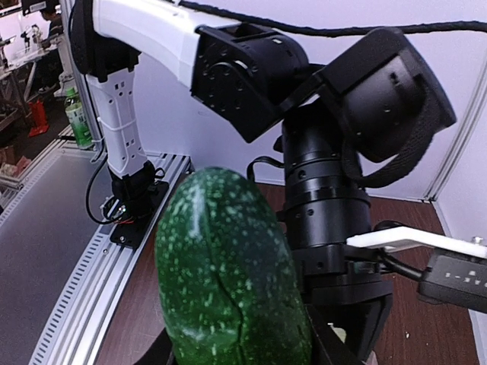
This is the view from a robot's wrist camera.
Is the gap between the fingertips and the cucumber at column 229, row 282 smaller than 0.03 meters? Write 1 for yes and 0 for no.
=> 0
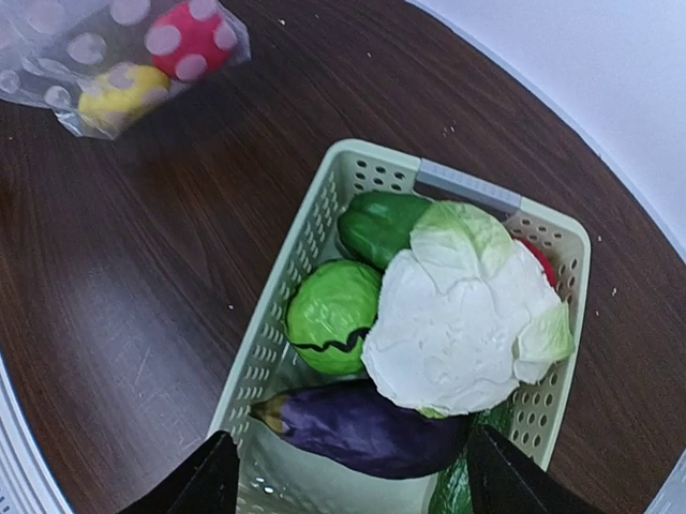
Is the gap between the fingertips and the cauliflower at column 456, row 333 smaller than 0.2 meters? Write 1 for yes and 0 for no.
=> 1
